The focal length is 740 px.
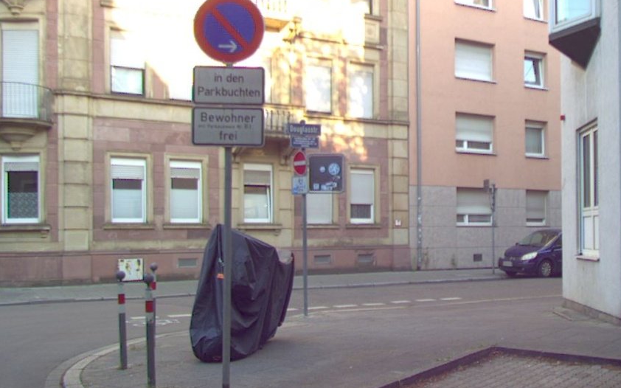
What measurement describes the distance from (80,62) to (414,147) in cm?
1134

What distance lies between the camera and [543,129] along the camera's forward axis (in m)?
29.3

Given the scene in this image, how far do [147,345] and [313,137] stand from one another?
4514mm

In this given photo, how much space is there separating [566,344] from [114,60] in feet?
54.8

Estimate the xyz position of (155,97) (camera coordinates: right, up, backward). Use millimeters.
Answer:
(-4432, 2722, -22004)

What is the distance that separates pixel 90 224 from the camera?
68.7ft

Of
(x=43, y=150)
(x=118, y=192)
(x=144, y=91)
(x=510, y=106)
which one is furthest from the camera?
(x=510, y=106)

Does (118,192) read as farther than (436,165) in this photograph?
No

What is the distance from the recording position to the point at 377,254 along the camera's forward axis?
82.5ft

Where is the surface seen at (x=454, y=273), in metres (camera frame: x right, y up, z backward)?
(5.24, -2.77, -26.05)

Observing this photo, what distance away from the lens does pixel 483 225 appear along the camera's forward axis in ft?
91.0

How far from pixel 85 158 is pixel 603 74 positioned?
14709 mm

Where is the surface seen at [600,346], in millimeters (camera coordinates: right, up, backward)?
(3374, -1714, -8211)

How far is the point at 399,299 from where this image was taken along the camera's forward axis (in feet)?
56.2

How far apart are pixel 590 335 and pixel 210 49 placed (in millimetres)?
5869

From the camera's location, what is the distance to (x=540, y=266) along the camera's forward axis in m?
23.6

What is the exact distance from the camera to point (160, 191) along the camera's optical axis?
72.0 feet

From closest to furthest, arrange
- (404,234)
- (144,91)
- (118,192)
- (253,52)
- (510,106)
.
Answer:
(253,52)
(144,91)
(118,192)
(404,234)
(510,106)

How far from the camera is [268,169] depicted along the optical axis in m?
23.4

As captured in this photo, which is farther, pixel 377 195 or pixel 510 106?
pixel 510 106

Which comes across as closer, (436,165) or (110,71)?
(110,71)

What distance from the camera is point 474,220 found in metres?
27.6

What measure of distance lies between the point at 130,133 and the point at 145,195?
1.77 metres
